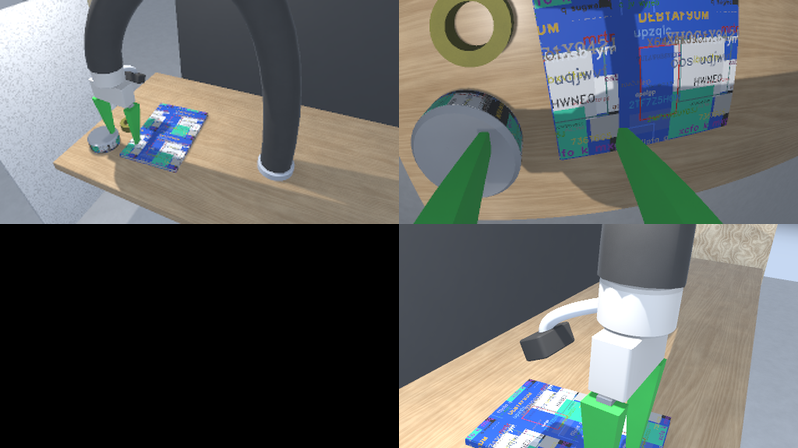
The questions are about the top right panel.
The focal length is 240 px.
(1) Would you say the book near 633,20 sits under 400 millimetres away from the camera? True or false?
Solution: true
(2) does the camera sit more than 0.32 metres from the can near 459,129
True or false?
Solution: false
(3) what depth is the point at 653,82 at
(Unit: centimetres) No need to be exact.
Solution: 18
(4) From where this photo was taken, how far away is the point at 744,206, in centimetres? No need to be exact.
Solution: 170
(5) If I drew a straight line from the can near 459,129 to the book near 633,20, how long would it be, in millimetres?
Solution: 137
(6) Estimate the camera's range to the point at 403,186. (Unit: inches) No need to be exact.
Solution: 35
